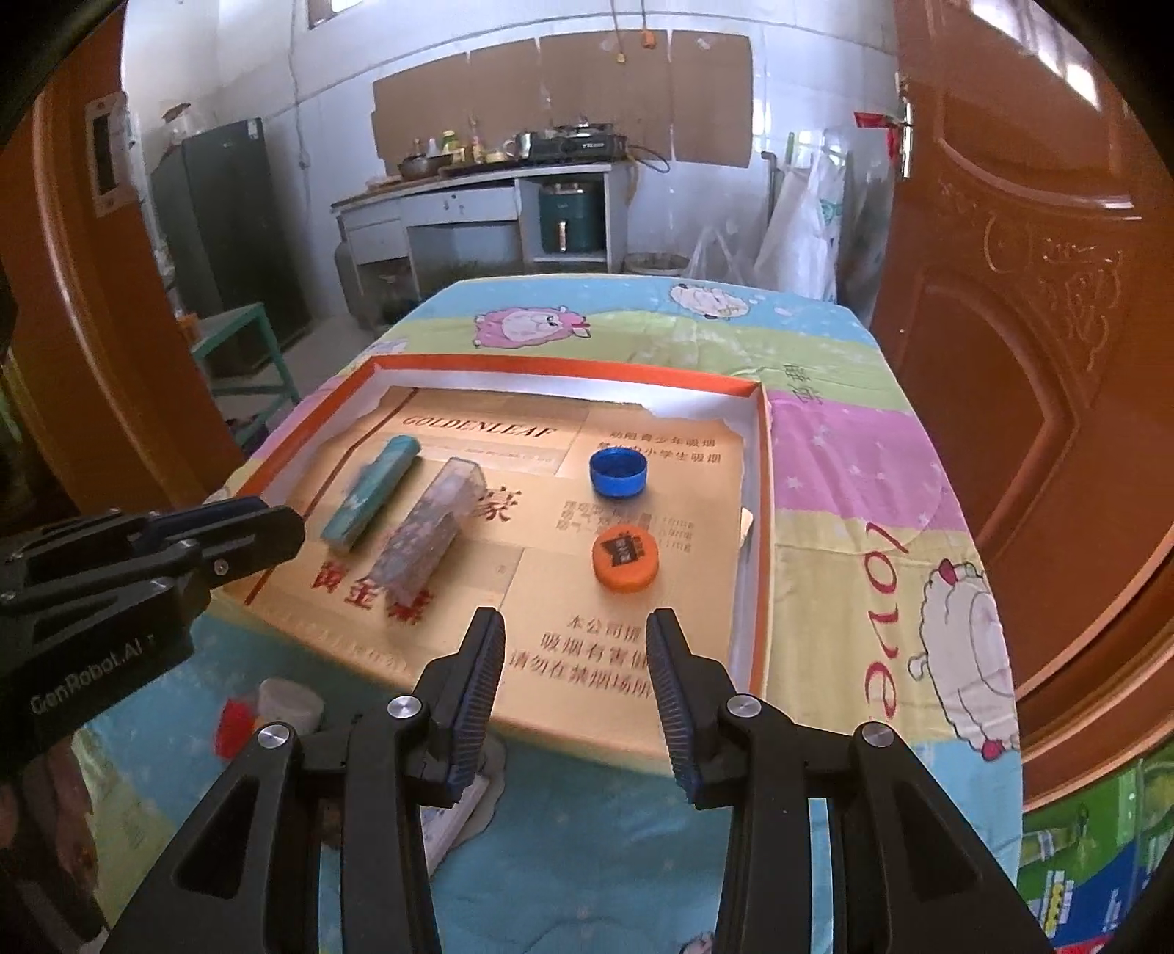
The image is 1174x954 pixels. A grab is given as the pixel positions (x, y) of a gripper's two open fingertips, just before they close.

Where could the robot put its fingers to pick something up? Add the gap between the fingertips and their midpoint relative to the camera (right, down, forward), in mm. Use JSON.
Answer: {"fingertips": [[350, 487], [400, 503]], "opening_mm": 44, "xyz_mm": [-122, -5, 251]}

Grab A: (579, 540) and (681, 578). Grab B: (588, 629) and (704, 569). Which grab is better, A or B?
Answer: A

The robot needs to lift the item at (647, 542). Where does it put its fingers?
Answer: [[569, 564], [681, 564]]

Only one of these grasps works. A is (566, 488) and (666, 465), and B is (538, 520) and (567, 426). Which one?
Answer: A

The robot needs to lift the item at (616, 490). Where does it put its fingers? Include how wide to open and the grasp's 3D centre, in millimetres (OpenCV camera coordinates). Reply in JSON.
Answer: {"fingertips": [[570, 478], [667, 477]], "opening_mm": 52, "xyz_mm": [21, -13, 243]}

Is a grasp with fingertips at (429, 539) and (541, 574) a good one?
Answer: No

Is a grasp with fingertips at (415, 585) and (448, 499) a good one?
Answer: No

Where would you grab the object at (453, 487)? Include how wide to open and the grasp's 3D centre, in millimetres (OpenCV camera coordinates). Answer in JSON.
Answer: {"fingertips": [[393, 515], [489, 547]], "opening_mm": 64, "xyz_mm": [-73, 14, 227]}

